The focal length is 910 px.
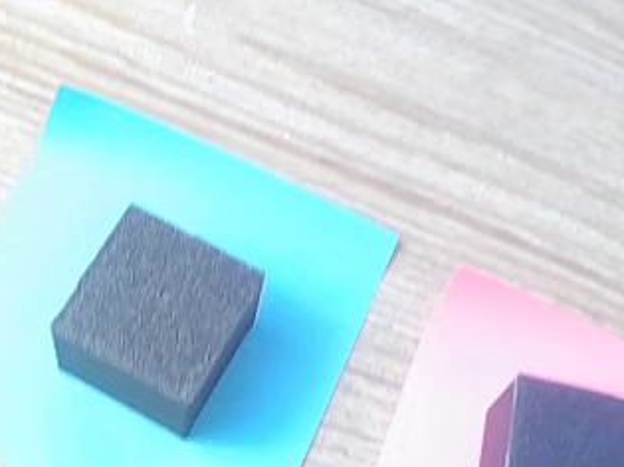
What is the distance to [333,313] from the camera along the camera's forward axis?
0.334 m

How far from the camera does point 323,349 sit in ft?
1.073

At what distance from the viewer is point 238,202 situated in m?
0.349

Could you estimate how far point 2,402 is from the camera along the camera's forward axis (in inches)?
11.82

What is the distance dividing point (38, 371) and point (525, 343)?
0.183 meters

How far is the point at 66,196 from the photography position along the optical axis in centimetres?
33.9

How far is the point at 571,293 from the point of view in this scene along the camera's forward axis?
350 mm

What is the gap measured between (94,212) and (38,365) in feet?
0.209

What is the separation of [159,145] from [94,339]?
0.333 feet

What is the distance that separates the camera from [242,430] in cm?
30.9

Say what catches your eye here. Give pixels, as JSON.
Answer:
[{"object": "small block", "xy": [157, 313]}]

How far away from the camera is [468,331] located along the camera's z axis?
34.0cm

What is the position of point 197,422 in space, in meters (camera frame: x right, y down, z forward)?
(-0.039, 0.065, 0.307)

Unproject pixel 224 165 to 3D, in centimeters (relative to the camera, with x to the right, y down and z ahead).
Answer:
(-3.4, -2.7, 35.6)

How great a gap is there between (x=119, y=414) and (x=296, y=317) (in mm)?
73
